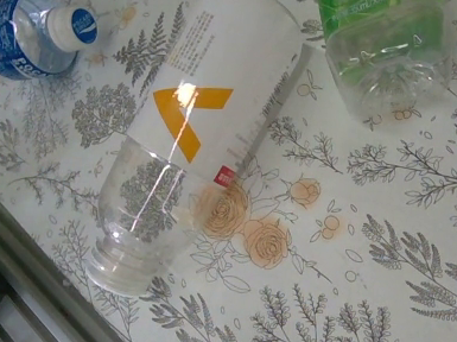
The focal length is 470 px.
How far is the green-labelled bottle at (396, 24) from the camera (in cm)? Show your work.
Real span ≈ 5.4 cm
Endpoints: (326, 36), (443, 17)
Apparent span = √((443 − 326)² + (36 − 17)²) = 119 px
Depth = focal length × real span / apparent span = 470 × 5.4 / 119 = 21.3 cm
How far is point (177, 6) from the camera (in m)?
0.349
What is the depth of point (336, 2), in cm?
22.2
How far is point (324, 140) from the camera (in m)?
0.275
